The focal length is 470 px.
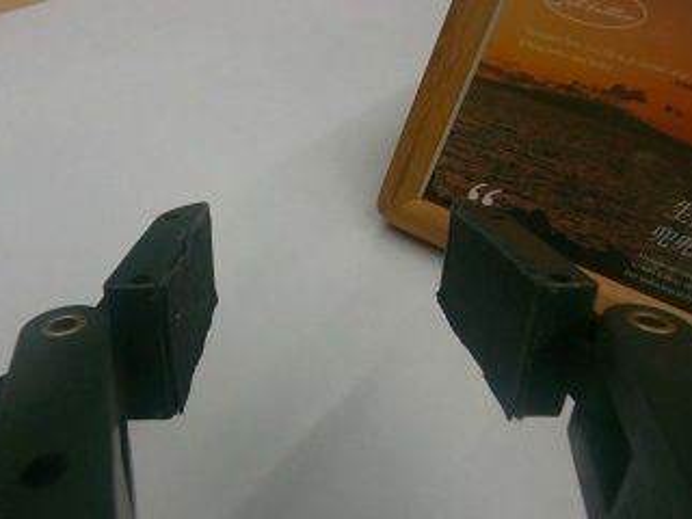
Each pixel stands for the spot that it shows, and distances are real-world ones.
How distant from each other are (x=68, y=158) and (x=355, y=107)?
0.149m

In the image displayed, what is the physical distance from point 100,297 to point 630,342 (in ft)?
0.524

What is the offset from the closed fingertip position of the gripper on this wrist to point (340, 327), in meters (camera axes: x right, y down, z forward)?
(0.004, 0.029, 0.061)

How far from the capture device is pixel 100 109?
235 mm

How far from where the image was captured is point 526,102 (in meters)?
0.162

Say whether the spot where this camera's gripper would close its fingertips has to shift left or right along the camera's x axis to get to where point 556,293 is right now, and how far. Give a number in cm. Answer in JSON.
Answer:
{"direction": "right", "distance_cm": 3.9}

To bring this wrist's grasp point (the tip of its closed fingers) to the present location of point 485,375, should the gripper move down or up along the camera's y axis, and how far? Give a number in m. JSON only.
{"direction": "down", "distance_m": 0.027}

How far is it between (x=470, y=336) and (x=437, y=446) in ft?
0.203

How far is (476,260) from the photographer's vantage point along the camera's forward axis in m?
0.097

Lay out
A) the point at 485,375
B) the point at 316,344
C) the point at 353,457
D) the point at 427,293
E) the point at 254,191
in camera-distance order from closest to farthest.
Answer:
the point at 485,375 < the point at 353,457 < the point at 316,344 < the point at 427,293 < the point at 254,191

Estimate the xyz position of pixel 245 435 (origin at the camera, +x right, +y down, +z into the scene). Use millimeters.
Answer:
(-31, 53, 140)

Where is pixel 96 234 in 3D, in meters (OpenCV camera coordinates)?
(-0.102, -0.010, 0.182)

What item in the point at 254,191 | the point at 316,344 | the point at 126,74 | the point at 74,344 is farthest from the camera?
the point at 126,74

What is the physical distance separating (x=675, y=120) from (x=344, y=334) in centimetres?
12.2

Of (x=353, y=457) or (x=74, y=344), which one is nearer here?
(x=74, y=344)

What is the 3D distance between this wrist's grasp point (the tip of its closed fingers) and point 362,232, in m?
0.093

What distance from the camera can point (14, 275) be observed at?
0.165 metres

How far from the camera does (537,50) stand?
15.5cm

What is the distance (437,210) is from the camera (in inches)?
7.29

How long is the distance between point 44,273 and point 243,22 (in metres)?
0.222

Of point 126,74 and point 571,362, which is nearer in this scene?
point 571,362

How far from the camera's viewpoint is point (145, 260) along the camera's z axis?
0.079 meters

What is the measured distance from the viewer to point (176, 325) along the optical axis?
0.078m

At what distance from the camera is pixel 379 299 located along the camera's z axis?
7.02 inches

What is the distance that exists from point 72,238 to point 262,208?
0.078 m

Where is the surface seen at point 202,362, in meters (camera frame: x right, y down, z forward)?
(-0.048, 0.034, 0.153)

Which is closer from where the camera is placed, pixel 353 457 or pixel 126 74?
pixel 353 457
